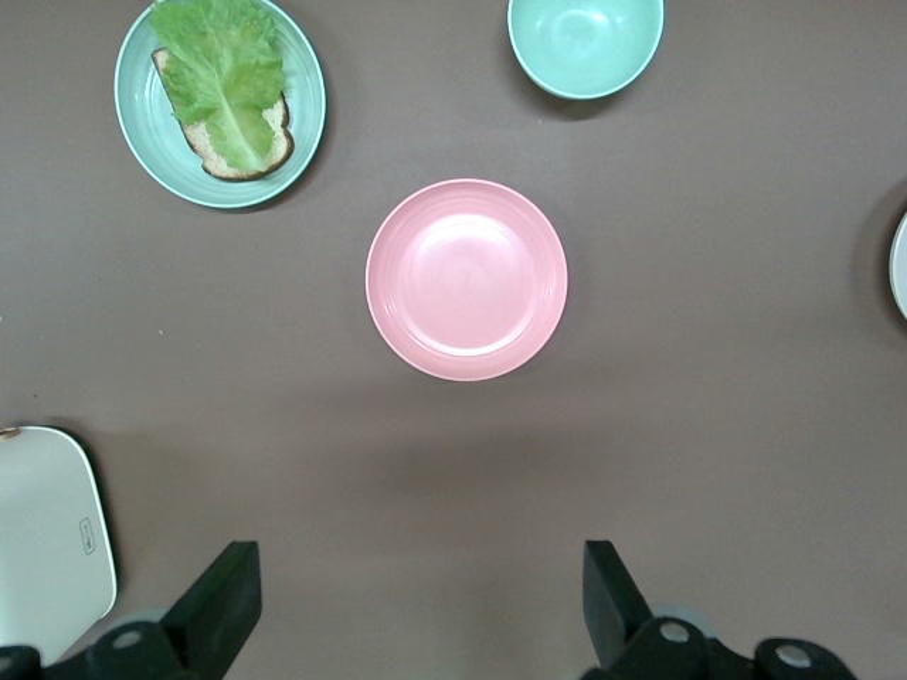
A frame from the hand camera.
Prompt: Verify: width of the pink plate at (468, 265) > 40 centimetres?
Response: no

